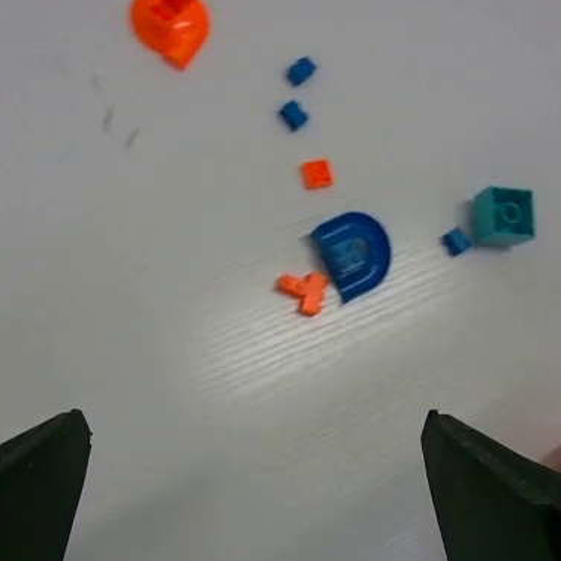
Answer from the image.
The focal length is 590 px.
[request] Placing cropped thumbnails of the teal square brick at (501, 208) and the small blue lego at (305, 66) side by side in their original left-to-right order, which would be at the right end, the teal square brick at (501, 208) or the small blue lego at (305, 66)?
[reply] The teal square brick.
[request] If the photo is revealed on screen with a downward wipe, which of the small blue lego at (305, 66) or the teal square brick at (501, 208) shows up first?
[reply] The small blue lego.
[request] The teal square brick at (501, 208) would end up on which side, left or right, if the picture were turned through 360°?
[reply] Right.
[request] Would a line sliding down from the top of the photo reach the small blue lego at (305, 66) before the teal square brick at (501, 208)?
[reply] Yes.
